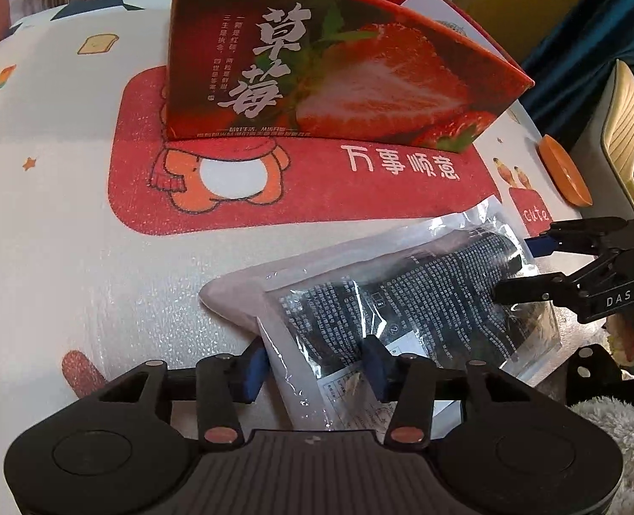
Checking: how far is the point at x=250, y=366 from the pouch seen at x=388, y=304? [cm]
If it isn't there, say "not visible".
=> 9.5 cm
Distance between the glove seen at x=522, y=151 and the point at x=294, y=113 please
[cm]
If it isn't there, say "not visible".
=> not visible
